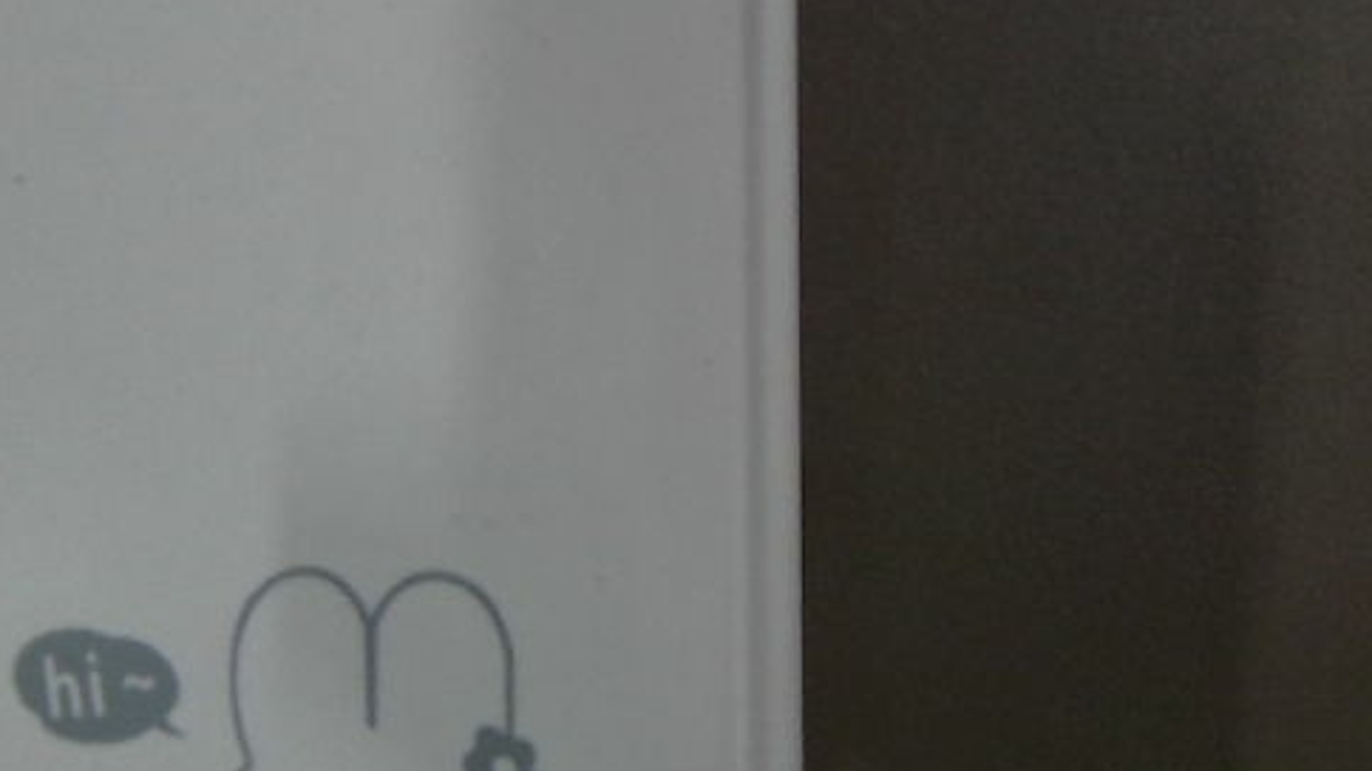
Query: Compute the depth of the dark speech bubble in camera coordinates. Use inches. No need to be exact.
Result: 8 inches
